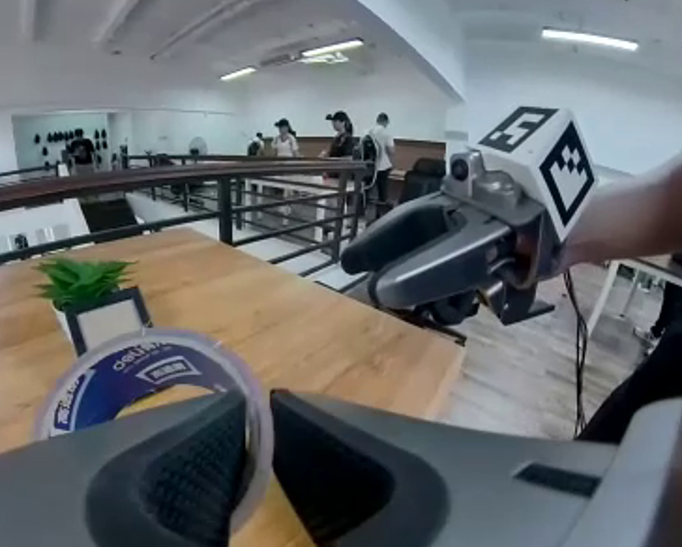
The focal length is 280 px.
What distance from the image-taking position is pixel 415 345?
1.702 ft

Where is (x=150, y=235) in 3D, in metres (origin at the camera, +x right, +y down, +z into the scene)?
(-0.656, -0.132, 0.831)

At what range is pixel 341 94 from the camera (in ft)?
15.275

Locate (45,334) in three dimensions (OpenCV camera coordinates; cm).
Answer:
(-49.3, 12.1, 31.3)

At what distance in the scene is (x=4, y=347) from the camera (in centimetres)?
25.1

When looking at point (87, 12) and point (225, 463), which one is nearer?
point (225, 463)

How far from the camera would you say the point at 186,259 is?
69.8 cm

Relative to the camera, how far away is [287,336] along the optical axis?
1.585ft

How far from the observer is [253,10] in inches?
119.58

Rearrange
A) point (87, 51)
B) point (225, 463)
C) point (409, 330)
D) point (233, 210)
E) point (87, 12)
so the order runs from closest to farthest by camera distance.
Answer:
point (225, 463), point (409, 330), point (233, 210), point (87, 12), point (87, 51)

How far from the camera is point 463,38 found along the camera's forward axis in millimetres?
3675

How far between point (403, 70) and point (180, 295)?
532.6 centimetres

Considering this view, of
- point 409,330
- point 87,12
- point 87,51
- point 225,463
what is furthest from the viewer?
point 87,51

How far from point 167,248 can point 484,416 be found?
158.3 cm

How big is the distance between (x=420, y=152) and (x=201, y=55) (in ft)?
15.338

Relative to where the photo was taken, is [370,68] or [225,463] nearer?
[225,463]

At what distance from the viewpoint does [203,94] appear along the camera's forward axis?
184.23 inches

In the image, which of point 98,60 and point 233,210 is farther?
point 98,60

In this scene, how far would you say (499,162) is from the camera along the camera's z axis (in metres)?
0.206

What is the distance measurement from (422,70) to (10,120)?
21.038ft

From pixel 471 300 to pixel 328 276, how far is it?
38.24 inches

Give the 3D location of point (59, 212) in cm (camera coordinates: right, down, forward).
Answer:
(-403.7, -87.1, 273.2)

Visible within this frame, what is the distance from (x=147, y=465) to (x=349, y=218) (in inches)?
89.81
